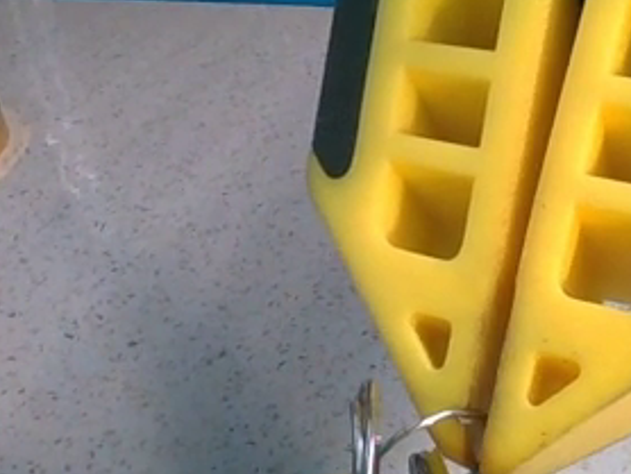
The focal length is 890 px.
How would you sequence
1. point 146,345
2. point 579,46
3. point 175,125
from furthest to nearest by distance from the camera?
1. point 175,125
2. point 146,345
3. point 579,46

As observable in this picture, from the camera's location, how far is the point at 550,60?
0.10 meters

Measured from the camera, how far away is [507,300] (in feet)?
0.32

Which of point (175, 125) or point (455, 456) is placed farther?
point (175, 125)

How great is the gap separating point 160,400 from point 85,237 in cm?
13.5

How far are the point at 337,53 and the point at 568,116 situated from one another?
0.03 meters

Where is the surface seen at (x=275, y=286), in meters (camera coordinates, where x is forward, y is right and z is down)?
(0.408, -0.018, 0.023)

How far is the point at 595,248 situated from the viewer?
9.6 cm

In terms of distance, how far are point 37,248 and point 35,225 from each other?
0.02m

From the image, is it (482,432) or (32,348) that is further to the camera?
(32,348)

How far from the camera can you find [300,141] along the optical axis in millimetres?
517

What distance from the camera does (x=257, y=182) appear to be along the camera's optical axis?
48.6 centimetres

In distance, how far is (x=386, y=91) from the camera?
0.10 m

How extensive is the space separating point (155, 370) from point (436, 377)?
0.29 m

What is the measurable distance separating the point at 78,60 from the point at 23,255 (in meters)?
0.25

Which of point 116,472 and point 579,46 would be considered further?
point 116,472

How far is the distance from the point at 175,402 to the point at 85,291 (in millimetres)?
95

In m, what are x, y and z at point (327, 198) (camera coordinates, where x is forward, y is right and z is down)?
(0.105, 0.002, -0.005)

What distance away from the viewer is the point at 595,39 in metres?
0.09

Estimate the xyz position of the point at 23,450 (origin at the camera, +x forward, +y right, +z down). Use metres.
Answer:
(0.343, -0.111, 0.081)

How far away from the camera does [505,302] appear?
97mm

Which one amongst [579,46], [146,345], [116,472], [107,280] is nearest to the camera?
[579,46]

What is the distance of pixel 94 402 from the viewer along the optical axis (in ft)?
1.18
